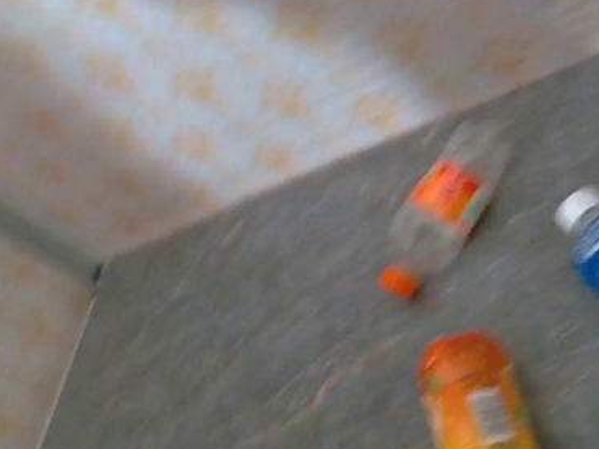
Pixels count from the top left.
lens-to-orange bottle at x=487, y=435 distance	14.1 inches
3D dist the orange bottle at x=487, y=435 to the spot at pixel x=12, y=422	29.1 inches
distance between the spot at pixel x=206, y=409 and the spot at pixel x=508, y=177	14.4 inches
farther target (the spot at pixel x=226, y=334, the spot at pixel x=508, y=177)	the spot at pixel x=226, y=334
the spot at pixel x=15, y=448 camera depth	34.3 inches
